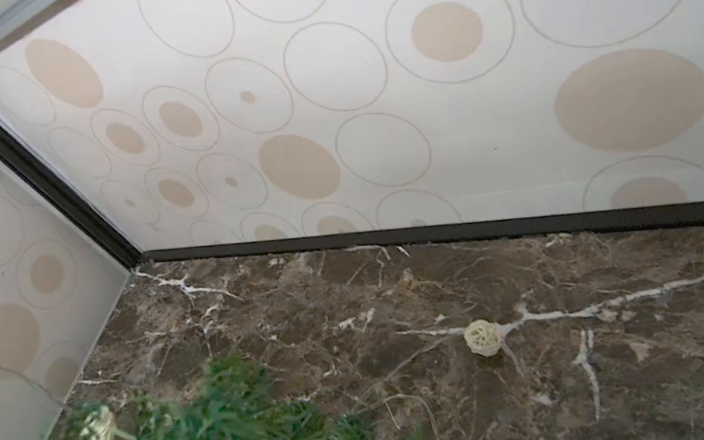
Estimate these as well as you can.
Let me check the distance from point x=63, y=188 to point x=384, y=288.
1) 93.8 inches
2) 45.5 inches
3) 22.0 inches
3
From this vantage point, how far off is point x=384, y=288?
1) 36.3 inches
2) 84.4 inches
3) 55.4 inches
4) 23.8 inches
4
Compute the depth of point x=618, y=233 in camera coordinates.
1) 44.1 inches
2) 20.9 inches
2
